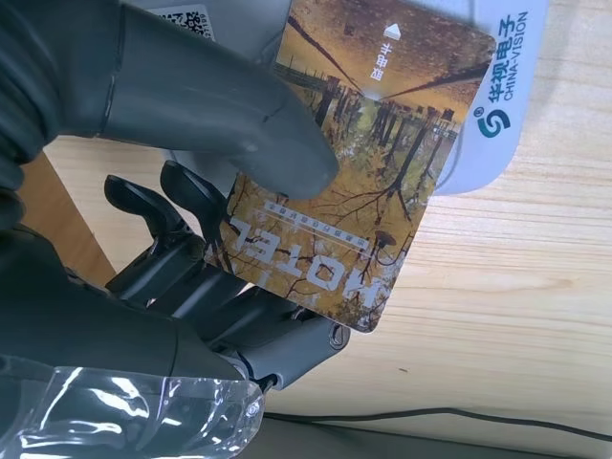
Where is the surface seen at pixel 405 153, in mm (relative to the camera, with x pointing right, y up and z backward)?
(31, 24, -127)

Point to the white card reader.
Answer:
(493, 106)

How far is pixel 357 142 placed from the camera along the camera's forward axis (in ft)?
0.421

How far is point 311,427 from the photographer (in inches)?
14.80

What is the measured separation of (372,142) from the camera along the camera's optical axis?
0.128m

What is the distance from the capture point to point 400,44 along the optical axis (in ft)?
0.409

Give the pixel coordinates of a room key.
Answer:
[344, 174]

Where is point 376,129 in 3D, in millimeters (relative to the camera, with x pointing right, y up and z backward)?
(22, 31, -128)

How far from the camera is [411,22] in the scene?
0.123m

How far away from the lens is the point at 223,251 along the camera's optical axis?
5.23 inches

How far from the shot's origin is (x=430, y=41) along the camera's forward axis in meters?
0.123

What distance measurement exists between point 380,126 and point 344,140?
0.012 meters

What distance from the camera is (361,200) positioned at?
129 mm
